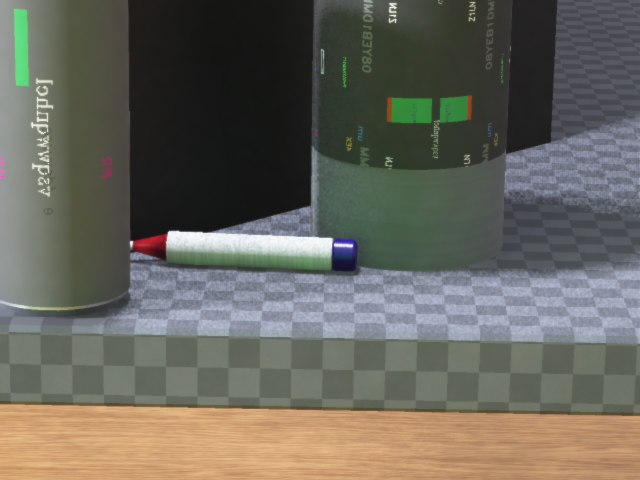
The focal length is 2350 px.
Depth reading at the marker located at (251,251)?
88.8 cm

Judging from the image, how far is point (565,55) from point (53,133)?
50.0 cm

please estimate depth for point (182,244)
89.1 cm

